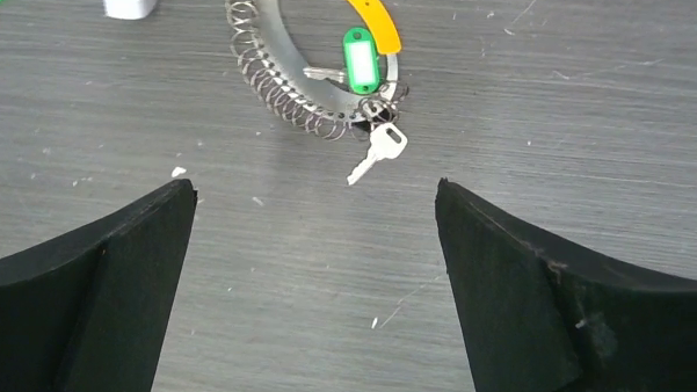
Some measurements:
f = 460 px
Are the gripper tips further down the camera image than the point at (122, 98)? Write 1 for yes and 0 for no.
1

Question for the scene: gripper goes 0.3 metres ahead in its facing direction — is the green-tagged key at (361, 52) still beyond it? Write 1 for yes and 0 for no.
0

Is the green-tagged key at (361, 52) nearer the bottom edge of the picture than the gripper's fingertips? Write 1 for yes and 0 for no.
0

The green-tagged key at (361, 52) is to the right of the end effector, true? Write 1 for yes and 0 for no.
1

